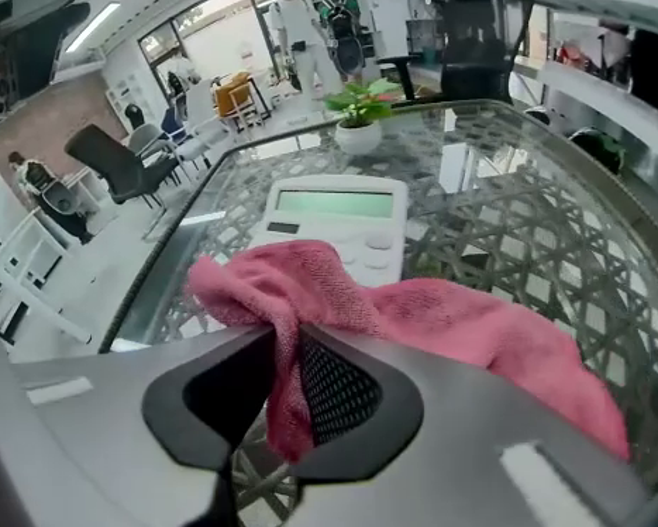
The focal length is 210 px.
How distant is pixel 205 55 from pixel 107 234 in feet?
12.408

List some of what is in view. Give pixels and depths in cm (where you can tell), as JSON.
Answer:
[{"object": "cloth", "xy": [431, 320]}, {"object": "calculator", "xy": [338, 220], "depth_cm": 16.4}]

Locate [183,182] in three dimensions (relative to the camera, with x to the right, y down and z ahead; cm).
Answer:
(-164.4, -88.1, 191.8)

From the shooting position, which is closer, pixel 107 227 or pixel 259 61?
pixel 107 227

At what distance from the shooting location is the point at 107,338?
0.487ft

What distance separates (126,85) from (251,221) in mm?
5466

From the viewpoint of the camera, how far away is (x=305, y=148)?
34.0 cm

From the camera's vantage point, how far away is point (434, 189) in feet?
0.751

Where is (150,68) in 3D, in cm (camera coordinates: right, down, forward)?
(-359.4, -392.4, 216.7)

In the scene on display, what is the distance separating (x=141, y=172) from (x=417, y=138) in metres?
1.504

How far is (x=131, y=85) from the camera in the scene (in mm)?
2069

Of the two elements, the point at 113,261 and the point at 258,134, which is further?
the point at 258,134

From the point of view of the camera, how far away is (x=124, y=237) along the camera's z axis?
1531 mm

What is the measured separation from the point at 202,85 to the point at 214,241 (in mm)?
1956

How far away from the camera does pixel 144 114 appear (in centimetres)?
260.8

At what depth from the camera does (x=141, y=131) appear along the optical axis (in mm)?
1069

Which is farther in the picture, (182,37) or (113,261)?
(182,37)

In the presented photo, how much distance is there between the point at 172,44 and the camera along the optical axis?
77.70 inches
